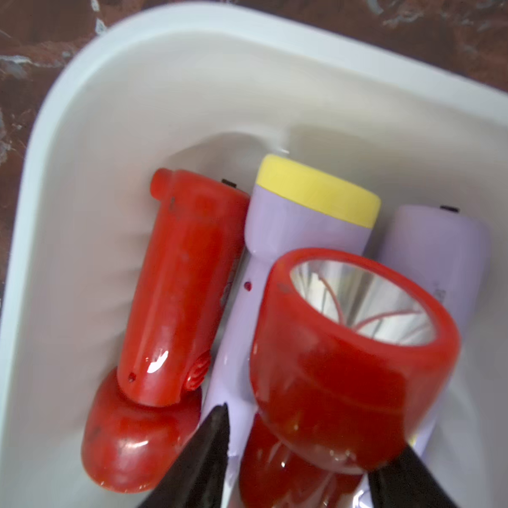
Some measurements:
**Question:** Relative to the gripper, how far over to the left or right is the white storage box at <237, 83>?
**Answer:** left 17 mm

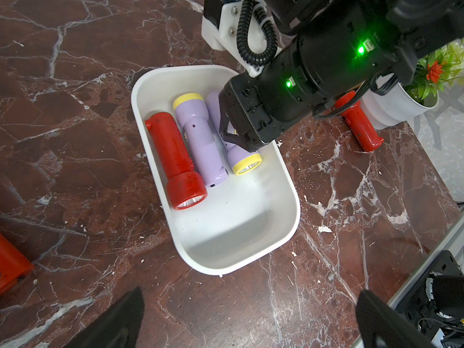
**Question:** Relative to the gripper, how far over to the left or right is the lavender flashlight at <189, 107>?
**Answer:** left 79 mm

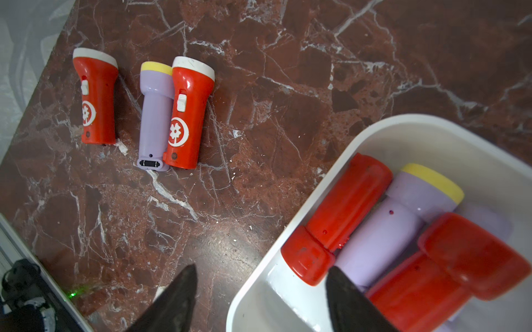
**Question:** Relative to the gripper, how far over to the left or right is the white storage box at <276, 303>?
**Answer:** right 18 mm

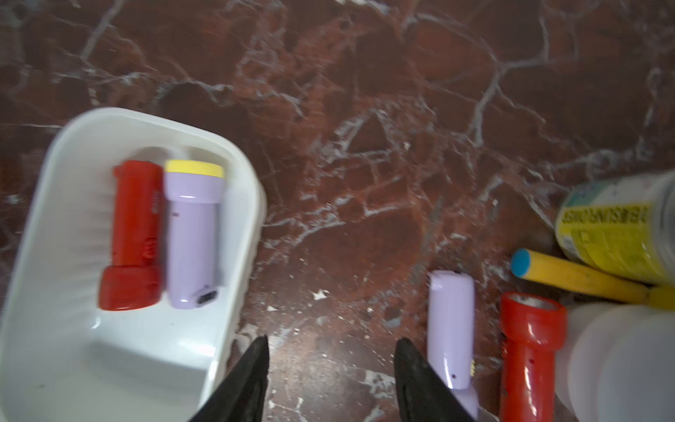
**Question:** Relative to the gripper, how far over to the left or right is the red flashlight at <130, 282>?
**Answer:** left 170 mm

